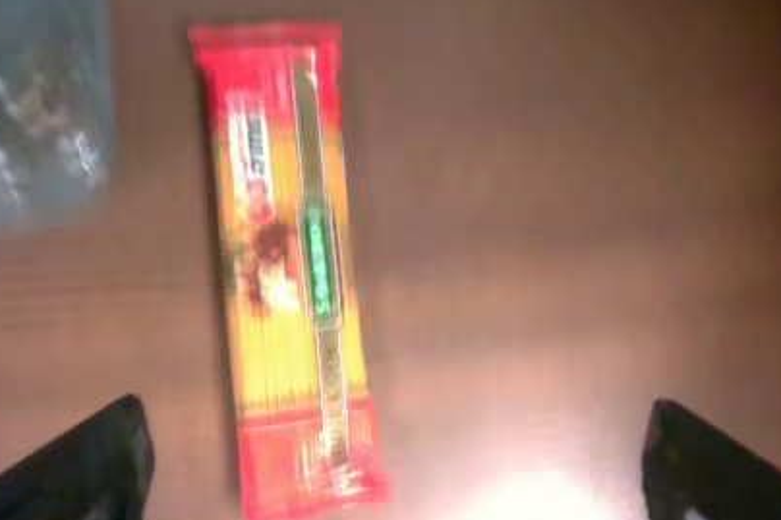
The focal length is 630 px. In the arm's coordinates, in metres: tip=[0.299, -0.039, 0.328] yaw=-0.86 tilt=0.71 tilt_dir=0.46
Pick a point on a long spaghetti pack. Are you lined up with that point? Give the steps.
Long spaghetti pack: pixel (308, 439)
Spot straight below the gripper: (294, 379)
Error right in the picture ≈ 0.010 m
Error up in the picture ≈ -0.035 m
Picture right, in the arm's axes = (cos(yaw), sin(yaw)) = (cos(-0.86), sin(-0.86)) = (0.652, -0.758)
Picture up, in the arm's axes = (-sin(yaw), cos(yaw)) = (0.758, 0.652)
Move = error right × picture right + error up × picture up = 0.010 × (0.652, -0.758) + (-0.035) × (0.758, 0.652) = (-0.020, -0.030) m
Target = tip + move = (0.299, -0.039) + (-0.020, -0.030) = (0.279, -0.069) m
Distance to move = √((-0.020)² + (-0.030)²) = 0.036 m
Lined up (within 0.02 m)? 0.036 ≥ 0.02, so no
